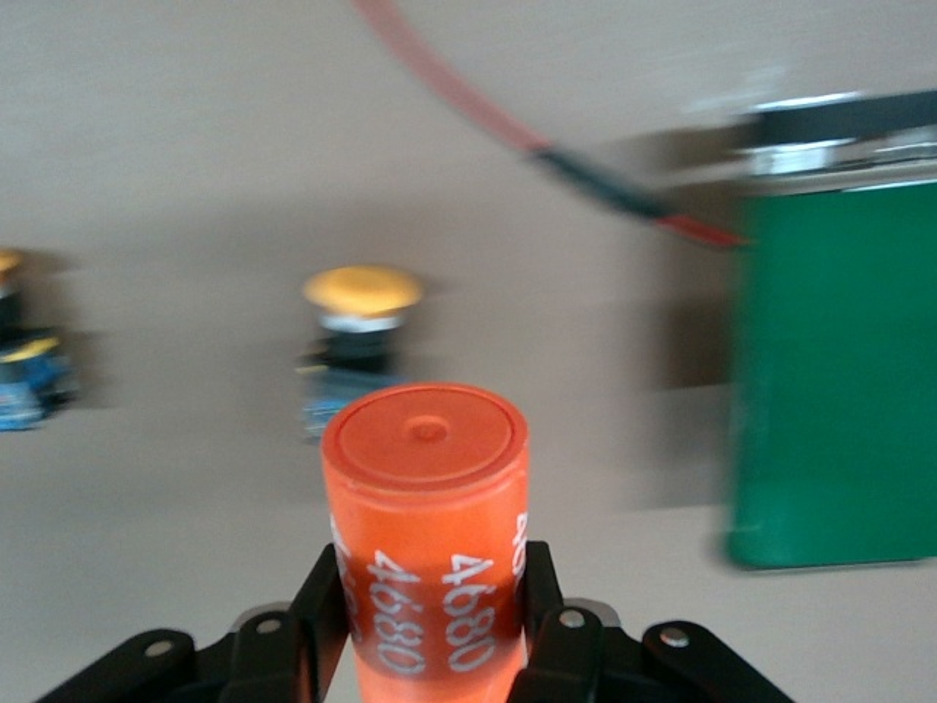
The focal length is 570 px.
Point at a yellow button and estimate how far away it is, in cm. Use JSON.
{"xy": [362, 292], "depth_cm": 23.1}
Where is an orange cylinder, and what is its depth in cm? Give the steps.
Location: (425, 460)
Edges: (336, 543), (524, 543)
Size in pixels = 524 − 336 = 188 px
Real size ≈ 4.0 cm
Depth = focal length × real size / size in pixels = 570 × 4.0 / 188 = 12.1 cm
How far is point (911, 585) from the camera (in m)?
0.321
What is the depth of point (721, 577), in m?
0.320
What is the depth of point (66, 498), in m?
0.307
